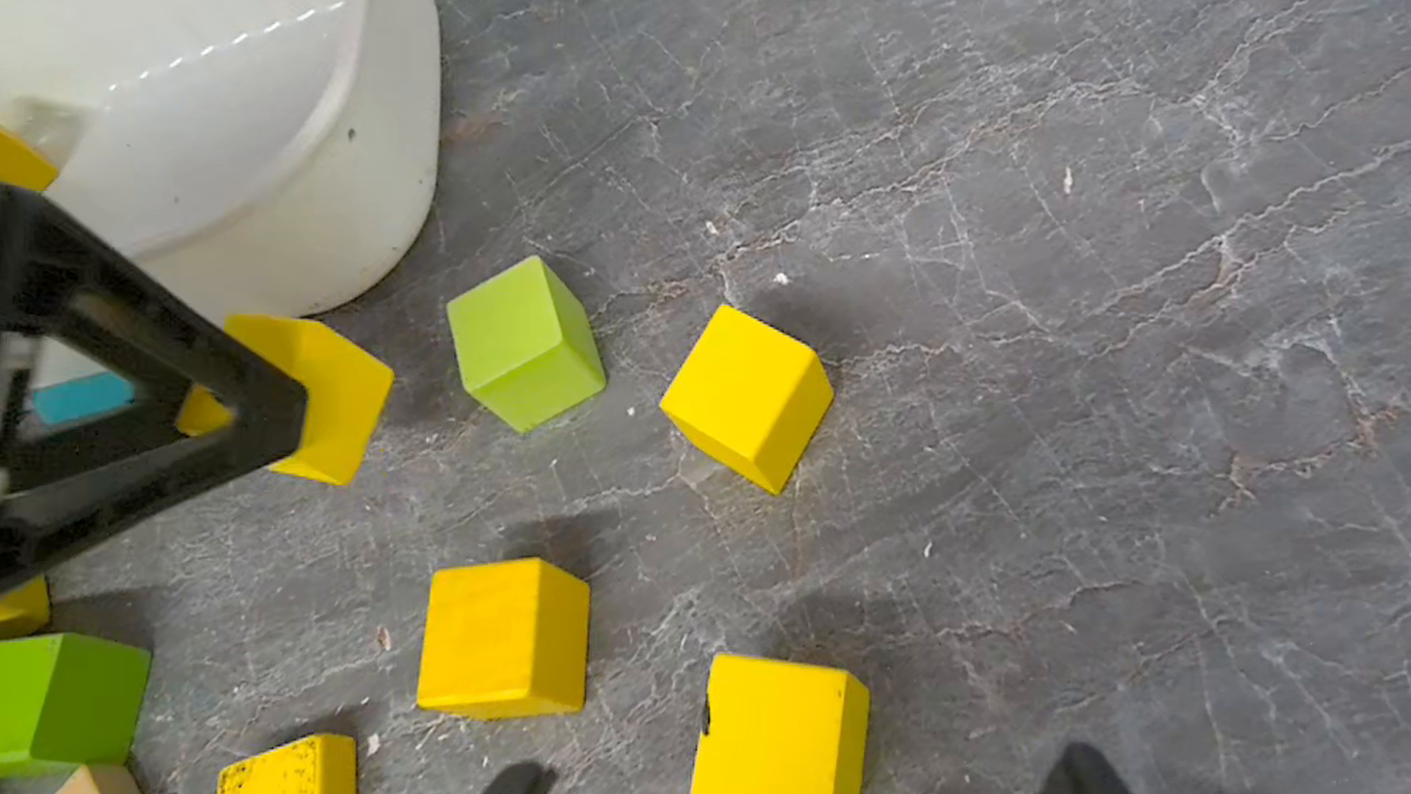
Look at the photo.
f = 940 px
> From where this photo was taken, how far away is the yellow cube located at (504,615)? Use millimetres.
226mm
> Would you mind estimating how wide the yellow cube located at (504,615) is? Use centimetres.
3.9cm
